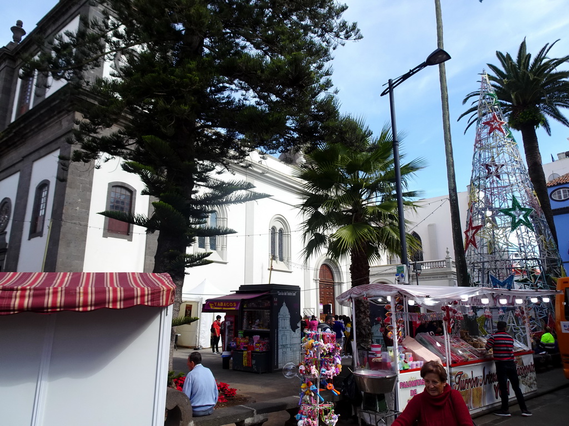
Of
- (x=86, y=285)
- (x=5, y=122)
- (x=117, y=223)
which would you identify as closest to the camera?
(x=86, y=285)

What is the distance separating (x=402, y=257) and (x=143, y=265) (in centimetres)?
1185

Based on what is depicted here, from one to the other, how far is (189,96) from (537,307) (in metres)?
14.5

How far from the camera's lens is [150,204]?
1786 cm

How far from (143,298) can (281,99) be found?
5670 mm

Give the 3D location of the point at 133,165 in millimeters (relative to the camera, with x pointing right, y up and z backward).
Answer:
(-2782, 876, -7320)

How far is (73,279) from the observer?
14.5 feet

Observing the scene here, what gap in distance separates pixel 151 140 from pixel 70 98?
28.2ft

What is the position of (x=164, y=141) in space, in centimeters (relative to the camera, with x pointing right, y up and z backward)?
(-234, 139, -771)

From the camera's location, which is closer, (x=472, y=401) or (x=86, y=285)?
(x=86, y=285)

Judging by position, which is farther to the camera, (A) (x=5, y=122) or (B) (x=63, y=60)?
(A) (x=5, y=122)

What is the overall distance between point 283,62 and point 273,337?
8190mm

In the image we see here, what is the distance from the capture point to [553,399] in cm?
932

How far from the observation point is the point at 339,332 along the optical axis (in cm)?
1510

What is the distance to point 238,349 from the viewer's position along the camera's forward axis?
42.1 feet

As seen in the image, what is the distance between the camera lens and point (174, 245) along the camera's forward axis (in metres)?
8.09

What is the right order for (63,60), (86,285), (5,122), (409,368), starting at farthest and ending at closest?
(5,122)
(63,60)
(409,368)
(86,285)

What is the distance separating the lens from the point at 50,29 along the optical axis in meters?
19.5

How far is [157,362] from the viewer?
4660 millimetres

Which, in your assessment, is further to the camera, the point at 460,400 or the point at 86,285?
the point at 86,285

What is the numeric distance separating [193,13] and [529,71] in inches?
662

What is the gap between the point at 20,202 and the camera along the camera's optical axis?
1834 cm

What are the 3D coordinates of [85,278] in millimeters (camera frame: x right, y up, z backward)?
(-2276, -754, -4547)
